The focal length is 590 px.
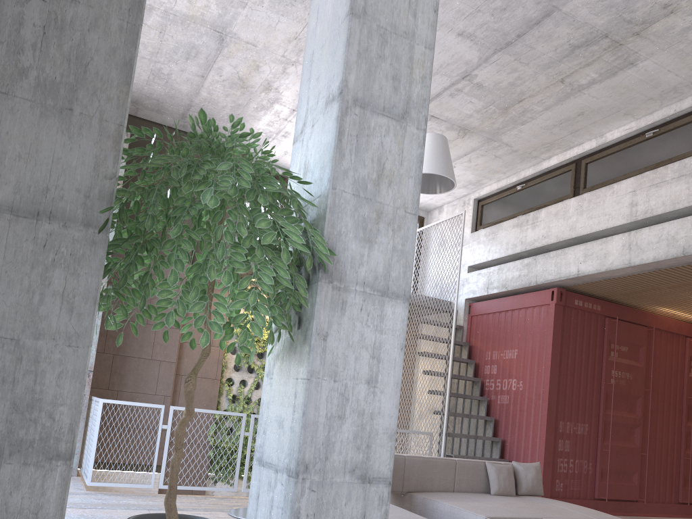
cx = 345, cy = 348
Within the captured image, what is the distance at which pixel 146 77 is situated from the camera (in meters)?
7.60

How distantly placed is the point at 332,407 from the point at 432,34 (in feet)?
5.34

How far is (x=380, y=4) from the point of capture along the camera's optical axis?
2.40 metres

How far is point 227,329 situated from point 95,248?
28.1 inches

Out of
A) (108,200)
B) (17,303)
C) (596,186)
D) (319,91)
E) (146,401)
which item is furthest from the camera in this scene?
(146,401)

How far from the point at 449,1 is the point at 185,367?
596 centimetres

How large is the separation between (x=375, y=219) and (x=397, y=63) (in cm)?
67

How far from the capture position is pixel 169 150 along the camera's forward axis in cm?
217

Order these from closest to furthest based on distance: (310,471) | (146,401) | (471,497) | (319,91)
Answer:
(310,471) → (319,91) → (471,497) → (146,401)

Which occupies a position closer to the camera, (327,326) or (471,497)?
(327,326)

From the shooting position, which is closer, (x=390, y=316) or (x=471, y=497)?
(x=390, y=316)

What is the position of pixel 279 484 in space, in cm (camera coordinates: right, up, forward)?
(-25, -52, 227)

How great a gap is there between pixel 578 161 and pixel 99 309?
25.6 feet

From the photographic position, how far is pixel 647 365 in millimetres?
9111

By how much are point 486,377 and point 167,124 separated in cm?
619

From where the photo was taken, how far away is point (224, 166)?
1993 millimetres

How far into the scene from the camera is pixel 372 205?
233 centimetres

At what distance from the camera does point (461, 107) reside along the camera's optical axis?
749cm

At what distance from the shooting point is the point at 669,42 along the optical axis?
5.89 meters

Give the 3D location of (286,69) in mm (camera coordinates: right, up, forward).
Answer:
(-716, 3337, 7092)

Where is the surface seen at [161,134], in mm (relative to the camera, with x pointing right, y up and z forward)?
(-664, 772, 2137)

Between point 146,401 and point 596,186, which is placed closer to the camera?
point 596,186

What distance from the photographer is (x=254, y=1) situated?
5954mm
